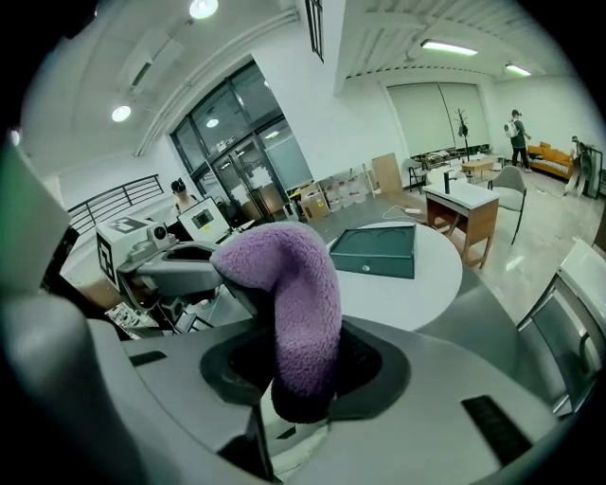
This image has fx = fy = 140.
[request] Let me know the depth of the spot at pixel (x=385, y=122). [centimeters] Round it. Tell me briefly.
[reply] From the viewpoint of this photo, the spot at pixel (x=385, y=122) is 238 cm away.
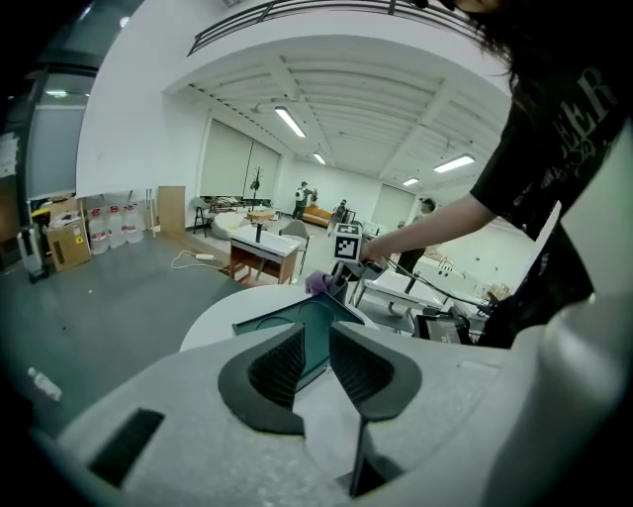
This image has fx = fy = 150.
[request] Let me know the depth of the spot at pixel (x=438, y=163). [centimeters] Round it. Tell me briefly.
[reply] From the viewpoint of this photo, the spot at pixel (x=438, y=163) is 256 cm away.
